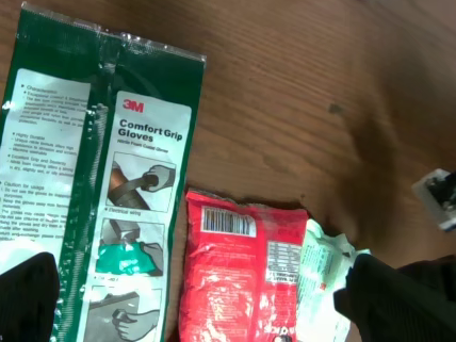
does the gripper need to shift left to line up with the green package located at 102,96 -> Yes.
How far into the scene is the green package located at 102,96, counting from the camera, in millimeters? -> 253
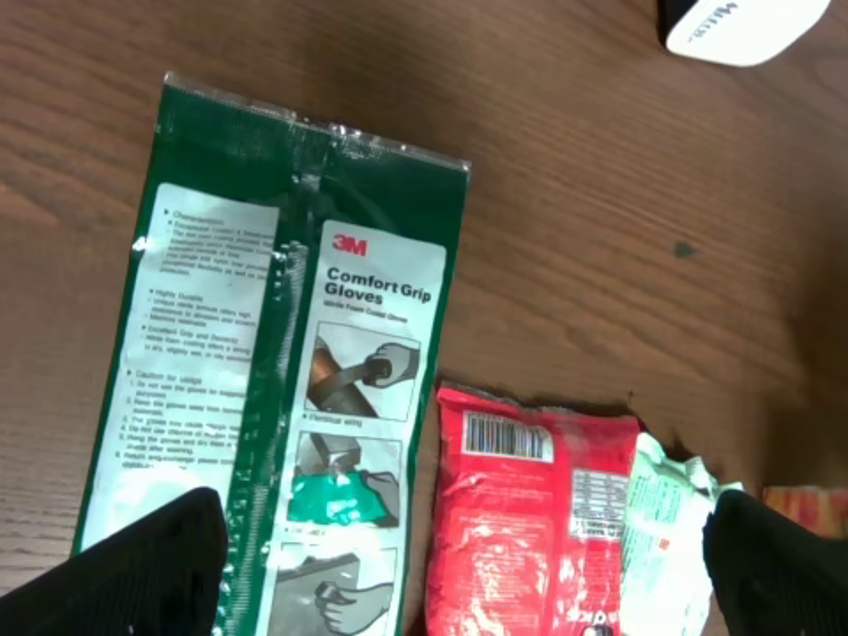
does the gripper need to shift left to line up with the green glove pack located at 299,228 -> Yes.
How far into the scene is the green glove pack located at 299,228, counting from the camera, in millimeters? -> 255
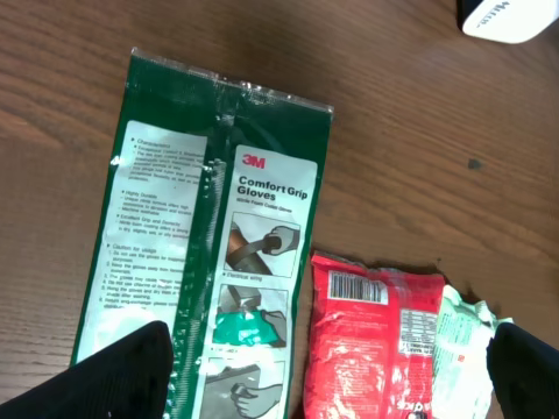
does the gripper need to shift left to line up with the green glove pack located at 220,149 -> Yes.
How far into the scene is the green glove pack located at 220,149, counting from the camera, in millimeters? -> 254
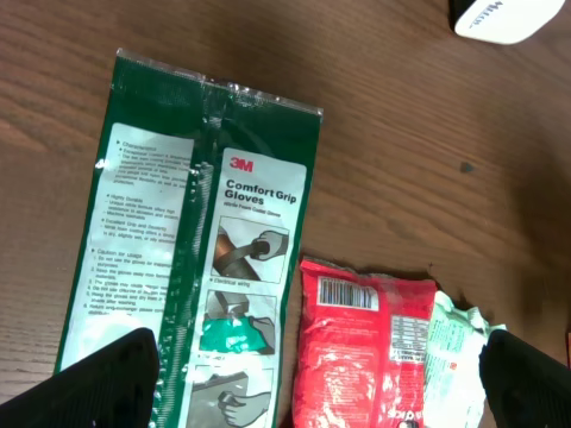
does the gripper need to shift left to line up with the green glove pack located at 207,153 -> Yes.
How far into the scene is the green glove pack located at 207,153, counting from the camera, in millimeters? -> 254
